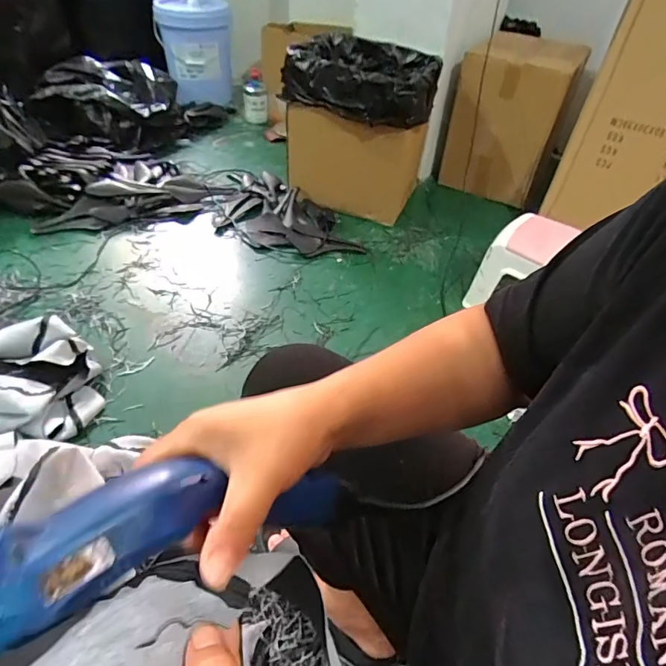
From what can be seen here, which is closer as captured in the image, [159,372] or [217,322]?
[159,372]

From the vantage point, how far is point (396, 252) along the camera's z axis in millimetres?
1390

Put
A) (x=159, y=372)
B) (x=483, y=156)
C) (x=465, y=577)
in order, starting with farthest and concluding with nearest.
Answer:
(x=483, y=156) → (x=159, y=372) → (x=465, y=577)

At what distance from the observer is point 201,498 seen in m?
0.250

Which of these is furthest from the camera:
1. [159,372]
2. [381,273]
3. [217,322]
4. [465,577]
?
[381,273]

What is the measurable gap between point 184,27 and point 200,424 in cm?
203.8

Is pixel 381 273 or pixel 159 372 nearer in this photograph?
pixel 159 372

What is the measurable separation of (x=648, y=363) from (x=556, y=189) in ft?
4.096

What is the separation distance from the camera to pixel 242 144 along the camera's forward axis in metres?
1.862

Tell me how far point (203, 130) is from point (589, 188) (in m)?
1.421

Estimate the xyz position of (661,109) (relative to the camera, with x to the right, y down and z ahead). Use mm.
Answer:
(824, -560, 1179)

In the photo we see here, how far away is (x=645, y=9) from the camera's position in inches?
45.43

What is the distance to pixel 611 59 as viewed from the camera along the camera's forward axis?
1.202 metres

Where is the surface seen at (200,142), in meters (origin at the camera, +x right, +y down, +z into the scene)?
(-0.509, -0.732, 1.806)

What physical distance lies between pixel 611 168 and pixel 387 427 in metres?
1.282

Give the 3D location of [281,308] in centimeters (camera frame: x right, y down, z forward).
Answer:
(-13.0, -6.1, 117.9)

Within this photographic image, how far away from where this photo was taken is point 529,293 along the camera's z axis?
1.068 ft

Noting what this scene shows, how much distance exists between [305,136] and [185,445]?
1.267 m

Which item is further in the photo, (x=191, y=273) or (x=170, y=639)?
(x=191, y=273)

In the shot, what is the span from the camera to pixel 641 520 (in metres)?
0.204

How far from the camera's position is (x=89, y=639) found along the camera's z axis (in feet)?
0.667

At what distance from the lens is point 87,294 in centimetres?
116.0

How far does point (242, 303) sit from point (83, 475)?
0.557 metres
